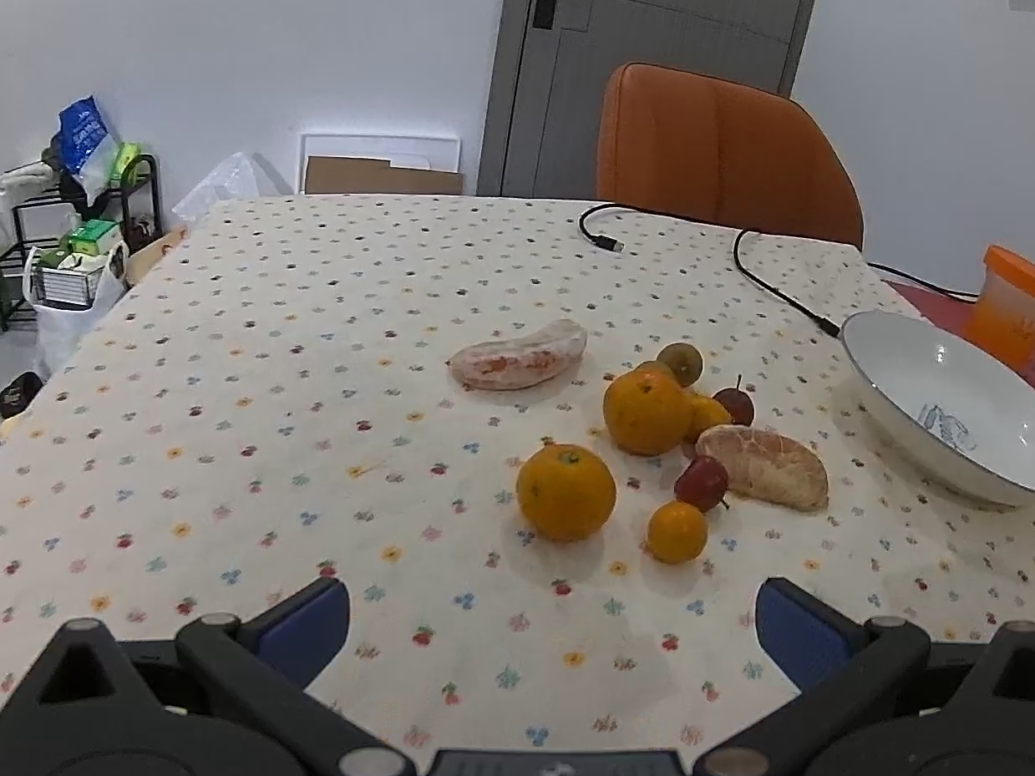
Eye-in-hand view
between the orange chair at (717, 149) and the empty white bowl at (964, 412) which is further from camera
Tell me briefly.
Farther: the orange chair
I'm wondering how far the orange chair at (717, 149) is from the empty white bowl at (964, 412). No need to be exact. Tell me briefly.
Roughly 0.53 m.
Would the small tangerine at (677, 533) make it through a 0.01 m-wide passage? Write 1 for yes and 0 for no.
0
